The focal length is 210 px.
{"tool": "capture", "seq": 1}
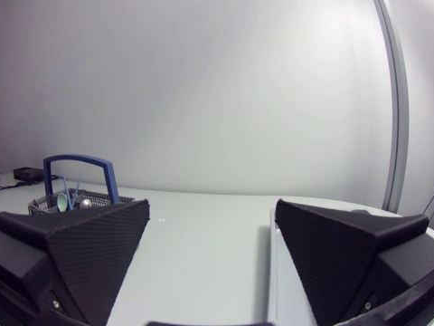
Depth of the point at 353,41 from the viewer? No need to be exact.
The z-distance from the camera to the point at 353,41 is 65 centimetres.

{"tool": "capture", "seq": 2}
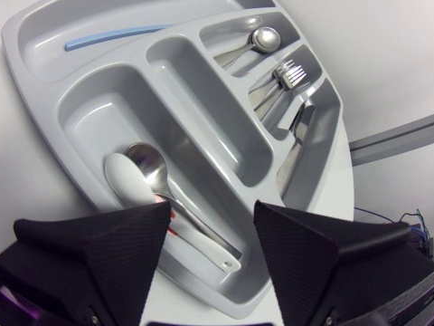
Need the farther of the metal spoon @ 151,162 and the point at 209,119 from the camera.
Between the metal spoon @ 151,162 and the point at 209,119, the object deeper in the scene is the point at 209,119.

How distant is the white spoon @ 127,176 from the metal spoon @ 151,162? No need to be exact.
The vector from the metal spoon @ 151,162 to the white spoon @ 127,176 has a length of 2 centimetres.

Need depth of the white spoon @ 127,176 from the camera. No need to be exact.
The range from the camera to the white spoon @ 127,176 is 12 centimetres.

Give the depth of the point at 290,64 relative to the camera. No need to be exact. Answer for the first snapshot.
The depth at the point at 290,64 is 71 centimetres.

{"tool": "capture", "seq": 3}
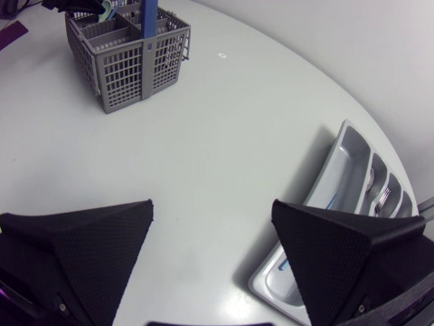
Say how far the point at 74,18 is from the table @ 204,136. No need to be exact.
The Euclidean distance from the point at 74,18 to the table @ 204,136 measures 33 centimetres.

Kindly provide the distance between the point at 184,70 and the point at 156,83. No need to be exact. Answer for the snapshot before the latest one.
Measured point to point, the point at 184,70 and the point at 156,83 are 4 centimetres apart.

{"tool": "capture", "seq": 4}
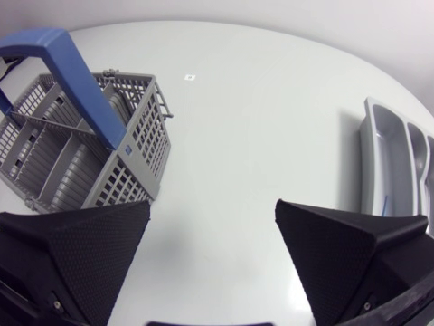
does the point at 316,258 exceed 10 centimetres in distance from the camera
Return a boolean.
False

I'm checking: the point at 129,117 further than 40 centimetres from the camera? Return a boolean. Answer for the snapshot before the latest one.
False

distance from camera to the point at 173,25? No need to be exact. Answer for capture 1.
The camera sees the point at 173,25 at a depth of 72 centimetres.

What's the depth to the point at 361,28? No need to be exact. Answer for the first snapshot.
The point at 361,28 sits 63 centimetres from the camera.

